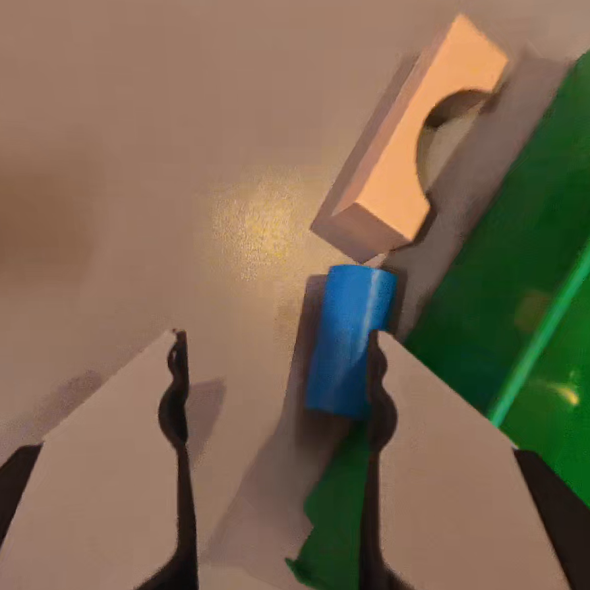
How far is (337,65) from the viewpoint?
0.256m

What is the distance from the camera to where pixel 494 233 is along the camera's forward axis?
0.791 feet

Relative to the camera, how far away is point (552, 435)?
27.4 centimetres

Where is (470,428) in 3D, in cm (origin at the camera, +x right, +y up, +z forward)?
(3.2, -2.5, 9.6)

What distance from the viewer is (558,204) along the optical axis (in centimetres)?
20.1

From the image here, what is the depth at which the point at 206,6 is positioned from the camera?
0.240 m

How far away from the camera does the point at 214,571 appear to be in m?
0.214

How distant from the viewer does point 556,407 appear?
0.905 feet

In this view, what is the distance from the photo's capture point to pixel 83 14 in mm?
224

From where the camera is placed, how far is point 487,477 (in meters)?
0.083

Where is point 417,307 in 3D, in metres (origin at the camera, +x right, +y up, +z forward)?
(0.059, -0.009, 0.258)
